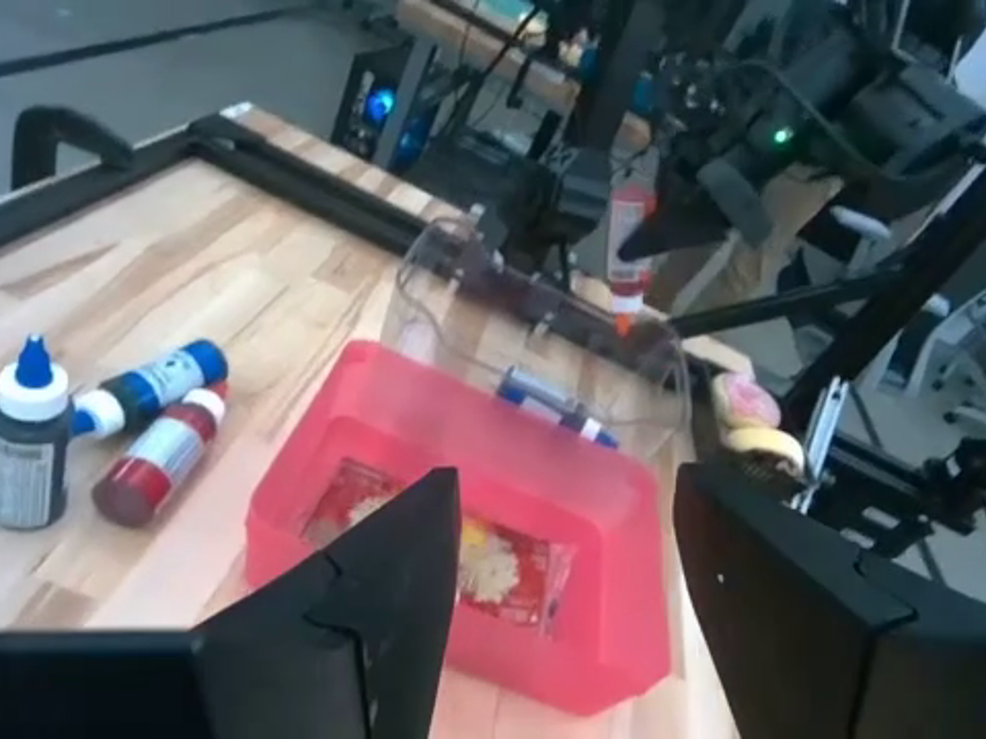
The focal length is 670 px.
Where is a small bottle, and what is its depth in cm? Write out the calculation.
Location: (153, 469)
Opposite edges: (144, 433), (189, 472)
Span in pixels = √((189 − 144)² + (472 − 433)²) = 60 px
True span ≈ 3.4 cm
Distance from the camera = focal length × true span ÷ span in pixels = 670 × 3.4 ÷ 60 = 38.0 cm
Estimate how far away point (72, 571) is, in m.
0.35
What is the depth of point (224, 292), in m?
0.57
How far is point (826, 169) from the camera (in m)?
0.44
